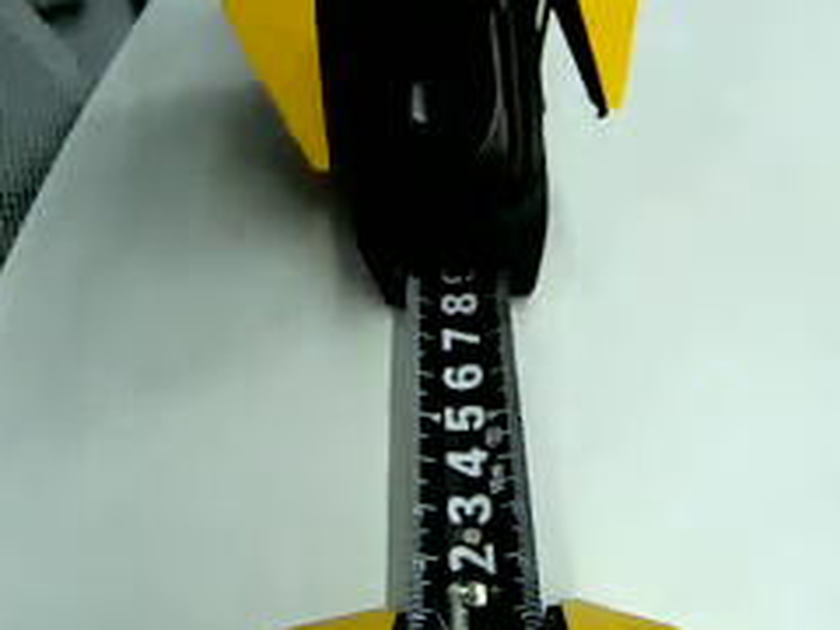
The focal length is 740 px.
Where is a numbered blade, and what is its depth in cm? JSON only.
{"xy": [474, 568], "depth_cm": 12.1}
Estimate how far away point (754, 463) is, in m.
0.14
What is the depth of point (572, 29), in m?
0.16
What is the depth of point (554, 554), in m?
0.13
